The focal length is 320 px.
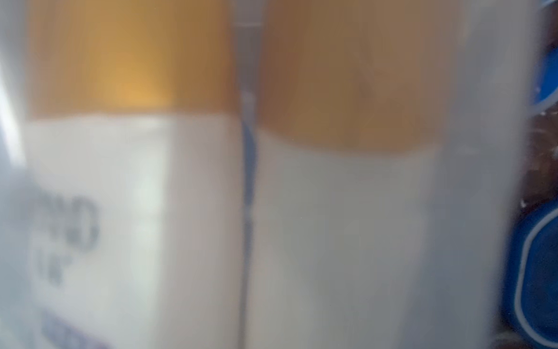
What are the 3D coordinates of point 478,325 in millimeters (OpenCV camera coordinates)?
(111, 81, 215)

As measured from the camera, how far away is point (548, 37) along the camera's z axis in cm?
20.0

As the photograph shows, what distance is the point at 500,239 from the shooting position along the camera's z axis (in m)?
0.21

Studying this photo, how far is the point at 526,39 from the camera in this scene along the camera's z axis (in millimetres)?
194

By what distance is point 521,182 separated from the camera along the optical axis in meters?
0.21

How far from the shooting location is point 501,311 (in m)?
0.21

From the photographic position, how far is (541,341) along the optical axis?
0.691 feet

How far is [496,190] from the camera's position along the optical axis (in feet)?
0.67

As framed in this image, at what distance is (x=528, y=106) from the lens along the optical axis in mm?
196

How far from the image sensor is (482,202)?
204 mm
